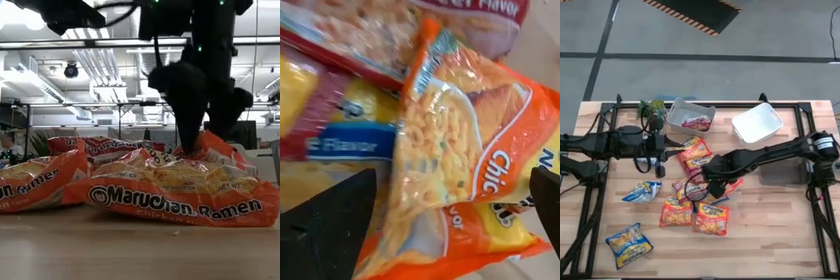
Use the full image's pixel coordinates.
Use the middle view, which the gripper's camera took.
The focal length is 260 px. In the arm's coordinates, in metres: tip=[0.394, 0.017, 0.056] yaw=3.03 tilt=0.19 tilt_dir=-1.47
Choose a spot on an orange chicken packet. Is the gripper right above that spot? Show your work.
Orange chicken packet: at (476, 155)
Where the gripper would land: (460, 182)
Offset right in the picture ~ 0.007 m
Offset up in the picture ~ 0.013 m
Picture right, in the arm's axes = (cos(yaw), sin(yaw)) = (cos(3.03), sin(3.03)) = (-0.994, 0.111)
Picture up, in the arm's axes = (-sin(yaw), cos(yaw)) = (-0.111, -0.994)
Move = offset right * picture right + offset up * picture up = 0.007 * (-0.994, 0.111) + 0.013 * (-0.111, -0.994) = (-0.008, -0.012) m
Target = tip + move = (0.394, 0.017) + (-0.008, -0.012) = (0.386, 0.005) m
Distance to move = sqrt((-0.008)**2 + (-0.012)**2) = 0.014 m
Lined up (within 0.02 m)? 0.014 < 0.02, so yes
